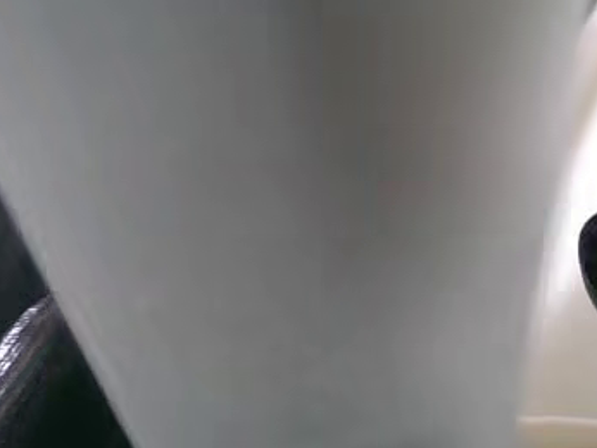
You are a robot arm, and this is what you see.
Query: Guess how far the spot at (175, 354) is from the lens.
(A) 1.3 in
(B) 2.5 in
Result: B
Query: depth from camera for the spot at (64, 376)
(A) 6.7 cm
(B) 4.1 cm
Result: A
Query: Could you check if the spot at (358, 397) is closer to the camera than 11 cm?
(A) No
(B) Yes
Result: B
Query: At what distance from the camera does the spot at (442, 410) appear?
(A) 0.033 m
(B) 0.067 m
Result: B
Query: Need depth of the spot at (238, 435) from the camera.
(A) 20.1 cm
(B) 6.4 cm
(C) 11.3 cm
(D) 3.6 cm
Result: B
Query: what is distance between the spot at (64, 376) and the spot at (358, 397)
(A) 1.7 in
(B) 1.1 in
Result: B
